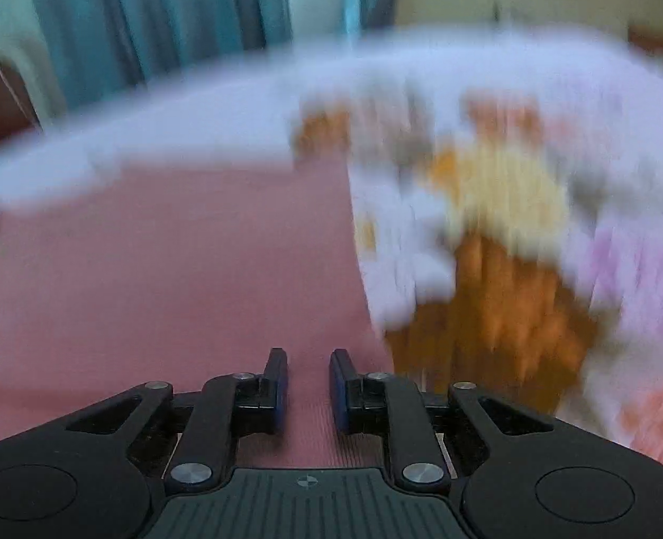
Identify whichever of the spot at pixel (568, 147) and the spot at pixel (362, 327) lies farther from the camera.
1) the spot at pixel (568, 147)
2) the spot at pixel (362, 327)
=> 1
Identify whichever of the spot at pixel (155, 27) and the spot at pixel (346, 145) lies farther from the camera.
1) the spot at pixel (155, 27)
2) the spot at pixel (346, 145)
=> 1
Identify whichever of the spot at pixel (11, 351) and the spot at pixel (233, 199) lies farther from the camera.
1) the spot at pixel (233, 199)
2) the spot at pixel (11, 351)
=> 1
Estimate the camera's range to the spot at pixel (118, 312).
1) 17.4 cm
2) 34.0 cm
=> 1
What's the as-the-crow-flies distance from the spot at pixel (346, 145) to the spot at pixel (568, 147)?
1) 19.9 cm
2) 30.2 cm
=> 1
